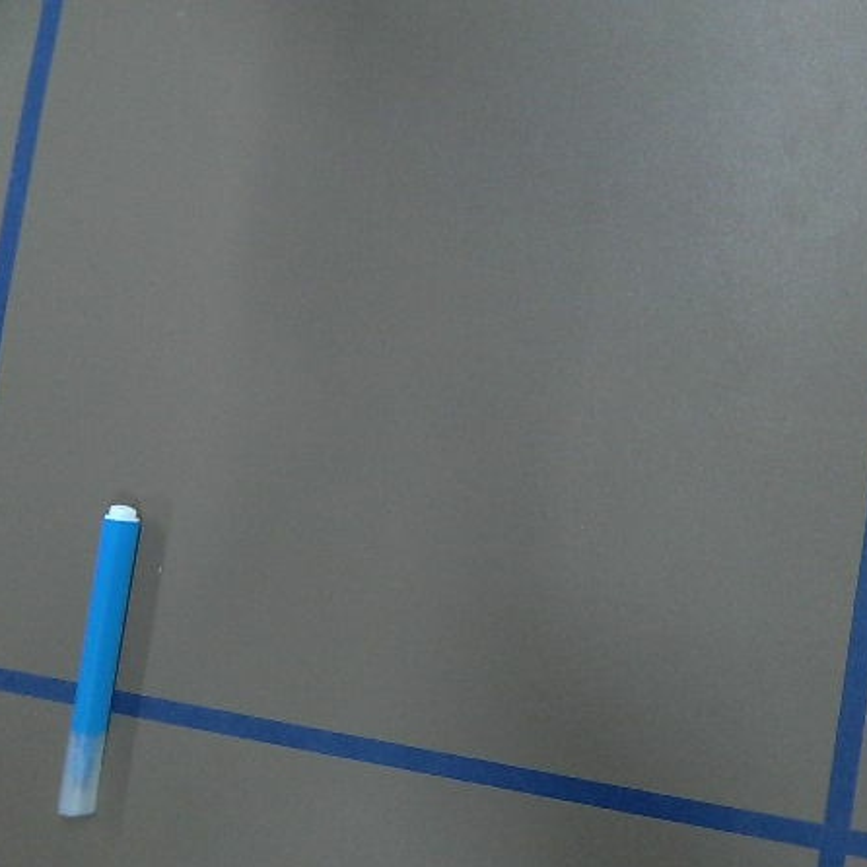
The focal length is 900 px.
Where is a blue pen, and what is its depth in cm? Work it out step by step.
Position in the image: (117, 545)
Edges: (75, 815), (124, 506)
Apparent size = √((124 − 75)² + (815 − 506)²) = 313 px
True size ≈ 13.5 cm
Distance from the camera = focal length × true size / apparent size = 900 × 13.5 / 313 = 38.8 cm
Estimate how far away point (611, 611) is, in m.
0.373
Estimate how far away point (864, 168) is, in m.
0.372
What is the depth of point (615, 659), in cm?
37.1
